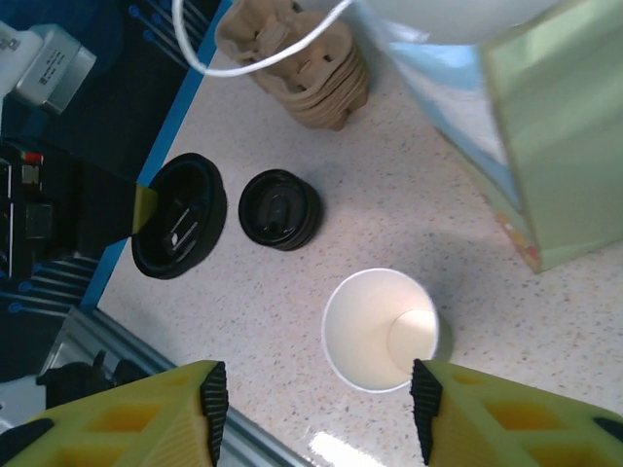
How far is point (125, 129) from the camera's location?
715mm

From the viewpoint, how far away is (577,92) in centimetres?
14.2

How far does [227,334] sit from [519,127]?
419mm

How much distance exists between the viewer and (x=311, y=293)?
43.9cm

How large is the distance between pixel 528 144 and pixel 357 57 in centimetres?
30.9

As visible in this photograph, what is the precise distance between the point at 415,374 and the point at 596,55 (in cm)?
12.4

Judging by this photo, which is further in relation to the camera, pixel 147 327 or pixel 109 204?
pixel 147 327

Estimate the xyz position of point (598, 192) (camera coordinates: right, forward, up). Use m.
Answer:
(0.159, 0.211, 0.025)

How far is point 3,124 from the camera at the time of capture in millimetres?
573

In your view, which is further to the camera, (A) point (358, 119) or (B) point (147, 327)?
(B) point (147, 327)

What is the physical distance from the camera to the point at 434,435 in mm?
79

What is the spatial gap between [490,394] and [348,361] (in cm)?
23.7

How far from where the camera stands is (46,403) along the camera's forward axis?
378 mm

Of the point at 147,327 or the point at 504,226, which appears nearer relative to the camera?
the point at 504,226

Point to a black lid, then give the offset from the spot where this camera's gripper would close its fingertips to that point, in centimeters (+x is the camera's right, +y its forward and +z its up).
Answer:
[180,216], offset (-10.2, 19.7, 5.1)

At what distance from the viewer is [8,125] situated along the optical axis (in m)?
0.58

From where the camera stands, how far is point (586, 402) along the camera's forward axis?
11.05 inches

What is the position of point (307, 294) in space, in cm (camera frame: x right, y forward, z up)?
(-0.7, 44.2, -6.6)
